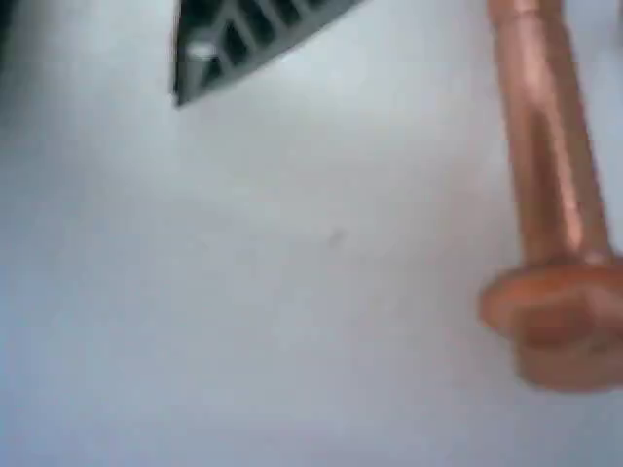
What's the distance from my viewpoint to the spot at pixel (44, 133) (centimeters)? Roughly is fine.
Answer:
about 13cm
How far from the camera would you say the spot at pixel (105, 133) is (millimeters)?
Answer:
about 133mm
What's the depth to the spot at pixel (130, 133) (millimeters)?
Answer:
about 133mm
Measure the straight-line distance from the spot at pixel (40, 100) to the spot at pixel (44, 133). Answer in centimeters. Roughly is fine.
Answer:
about 1cm
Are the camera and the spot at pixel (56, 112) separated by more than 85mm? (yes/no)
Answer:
yes
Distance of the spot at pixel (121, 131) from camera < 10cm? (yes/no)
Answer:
no
